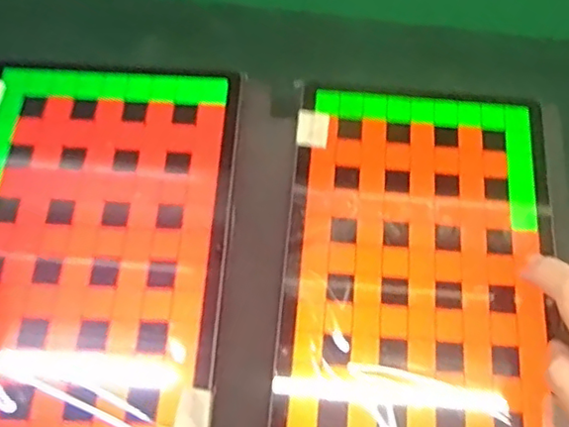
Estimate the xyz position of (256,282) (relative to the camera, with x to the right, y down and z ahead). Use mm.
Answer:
(-15, 40, 360)

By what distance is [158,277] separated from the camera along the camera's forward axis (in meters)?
0.361

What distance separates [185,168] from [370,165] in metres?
0.118

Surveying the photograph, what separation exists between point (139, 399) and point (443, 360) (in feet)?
0.556

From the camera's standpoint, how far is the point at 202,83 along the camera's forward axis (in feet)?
1.340

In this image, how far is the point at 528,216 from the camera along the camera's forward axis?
14.42 inches

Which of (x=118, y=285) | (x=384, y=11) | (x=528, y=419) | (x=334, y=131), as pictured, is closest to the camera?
(x=528, y=419)

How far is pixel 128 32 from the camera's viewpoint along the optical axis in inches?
18.20

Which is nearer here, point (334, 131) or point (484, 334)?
point (484, 334)

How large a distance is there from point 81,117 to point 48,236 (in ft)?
0.269

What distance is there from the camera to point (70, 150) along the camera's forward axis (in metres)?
0.393

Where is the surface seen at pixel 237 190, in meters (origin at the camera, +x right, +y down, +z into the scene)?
(-0.028, -0.015, 0.380)

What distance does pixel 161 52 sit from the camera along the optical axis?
45.3 centimetres

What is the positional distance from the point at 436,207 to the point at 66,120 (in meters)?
0.245

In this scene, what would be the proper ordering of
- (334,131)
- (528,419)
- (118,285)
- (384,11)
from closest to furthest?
(528,419)
(118,285)
(334,131)
(384,11)

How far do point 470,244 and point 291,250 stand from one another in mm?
111

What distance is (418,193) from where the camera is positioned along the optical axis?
0.377 metres

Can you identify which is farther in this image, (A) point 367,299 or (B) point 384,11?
(B) point 384,11

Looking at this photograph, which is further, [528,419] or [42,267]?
[42,267]

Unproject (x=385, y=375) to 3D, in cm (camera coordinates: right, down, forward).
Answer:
(5.7, 9.1, 33.6)

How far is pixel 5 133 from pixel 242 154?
151 millimetres

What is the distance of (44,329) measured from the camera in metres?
0.354

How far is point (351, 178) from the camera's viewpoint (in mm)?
383
